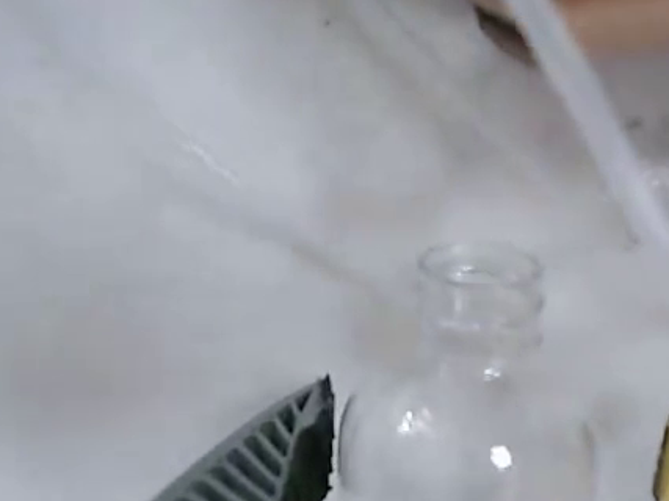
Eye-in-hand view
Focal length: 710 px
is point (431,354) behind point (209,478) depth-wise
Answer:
Yep.
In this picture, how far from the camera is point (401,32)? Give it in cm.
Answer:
11.9 centimeters.
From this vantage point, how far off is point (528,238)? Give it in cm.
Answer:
12.6 centimeters.
